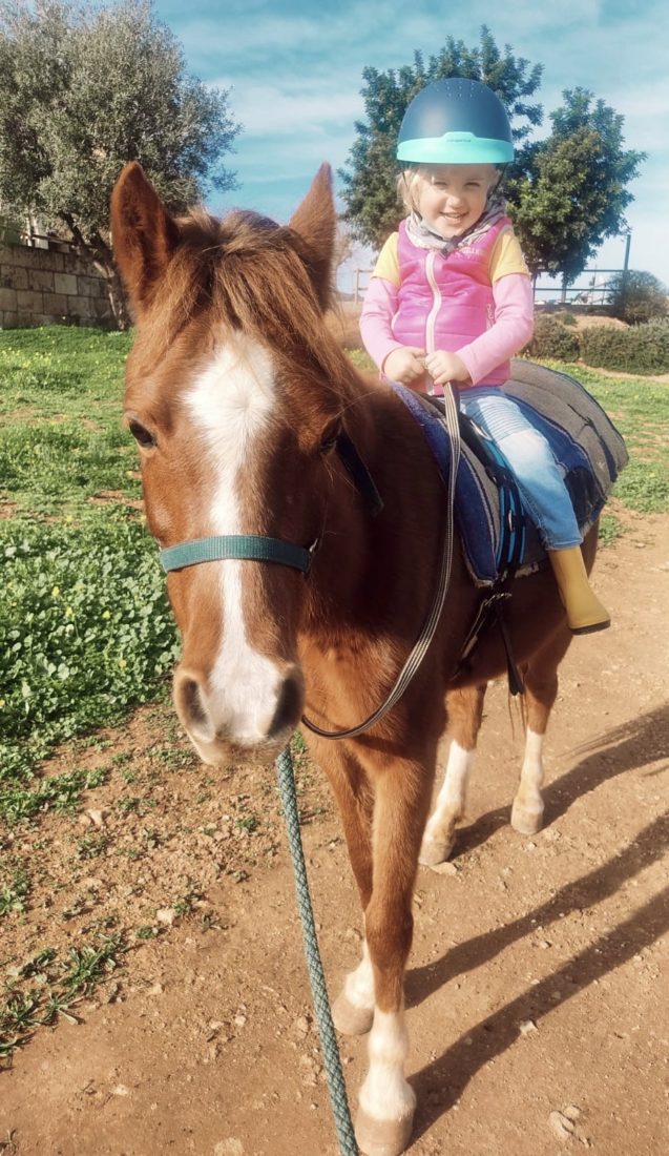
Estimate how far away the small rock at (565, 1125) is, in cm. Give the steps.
Endpoints: (568, 1105), (568, 1142)
Actual span ≈ 10.9 cm
Apparent span = 1142 - 1105 = 37 px
Focal length ≈ 740 px
Distance = focal length × actual span / apparent span = 740 × 10.9 / 37 = 218.0 cm
